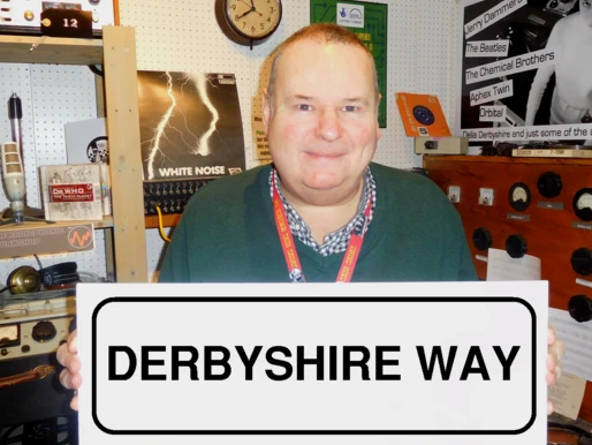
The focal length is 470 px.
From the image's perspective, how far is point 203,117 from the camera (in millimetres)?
1933

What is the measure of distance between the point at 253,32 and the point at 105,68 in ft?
2.71

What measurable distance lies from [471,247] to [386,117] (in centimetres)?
80

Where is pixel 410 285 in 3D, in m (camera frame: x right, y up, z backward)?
(0.22, -0.12, -0.89)

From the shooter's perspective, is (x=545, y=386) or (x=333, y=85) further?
(x=333, y=85)

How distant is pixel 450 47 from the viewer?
250 centimetres

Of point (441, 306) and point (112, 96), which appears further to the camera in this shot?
point (112, 96)

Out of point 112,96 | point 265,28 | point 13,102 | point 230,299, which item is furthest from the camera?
point 265,28

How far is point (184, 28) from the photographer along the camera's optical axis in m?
1.99

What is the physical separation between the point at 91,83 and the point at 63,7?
50cm

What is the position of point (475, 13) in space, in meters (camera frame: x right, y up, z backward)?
(0.91, 1.06, -2.33)

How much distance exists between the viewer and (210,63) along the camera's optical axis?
2050mm

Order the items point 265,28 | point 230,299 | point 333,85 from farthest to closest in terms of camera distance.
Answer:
1. point 265,28
2. point 333,85
3. point 230,299

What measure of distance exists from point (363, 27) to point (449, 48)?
538 millimetres

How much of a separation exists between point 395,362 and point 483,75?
1872mm

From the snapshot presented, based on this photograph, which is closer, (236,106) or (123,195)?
(123,195)

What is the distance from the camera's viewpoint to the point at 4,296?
1.60 m

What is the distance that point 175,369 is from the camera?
2.93 feet

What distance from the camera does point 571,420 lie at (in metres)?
1.68

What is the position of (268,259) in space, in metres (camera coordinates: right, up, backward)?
(-0.07, -0.09, -1.16)

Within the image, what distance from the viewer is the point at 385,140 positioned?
243 cm

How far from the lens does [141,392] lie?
0.89 m

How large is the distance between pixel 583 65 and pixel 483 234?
76cm
